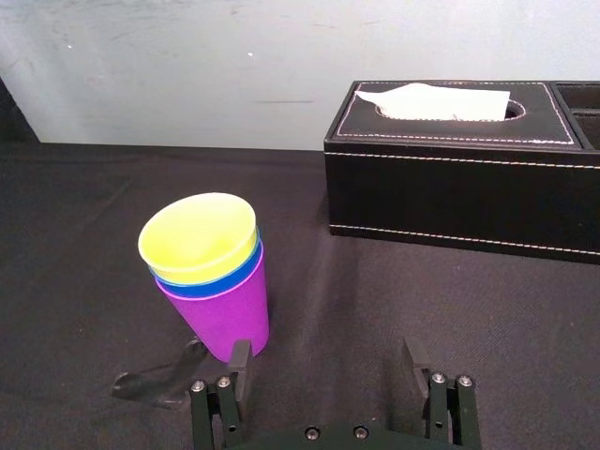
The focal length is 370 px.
**How far is the surface at <564, 175> from me, looking through this camera? Use a full sentence.**
The surface at <564, 175> lies at roughly 0.241 metres from the camera.

**Determine whether the surface at <491, 367> is positioned at a distance of less than 0.13 metres from the camera. Answer yes or no.**
no

**Depth reading at the surface at <130, 62>? Use a full sentence.**
From the viewpoint of this photo, the surface at <130, 62> is 0.739 metres away.

**Range to the surface at <29, 326>? Use a full sentence.**
From the viewpoint of this photo, the surface at <29, 326> is 0.296 metres away.

**Is the surface at <145, 277> nearer to the camera than the surface at <395, 373>, or the other way round? Use a full sentence.**
Measured from the camera, the closer of the surface at <395, 373> and the surface at <145, 277> is the surface at <395, 373>.

**What's the camera depth reading for the surface at <353, 213>? Use a full sentence.**
By my estimate, the surface at <353, 213> is 0.316 metres from the camera.

**Give me the direct distance from the surface at <395, 373> to the surface at <130, 62>. Reply in plain English.**
Straight-line distance, the surface at <395, 373> to the surface at <130, 62>: 0.779 metres.

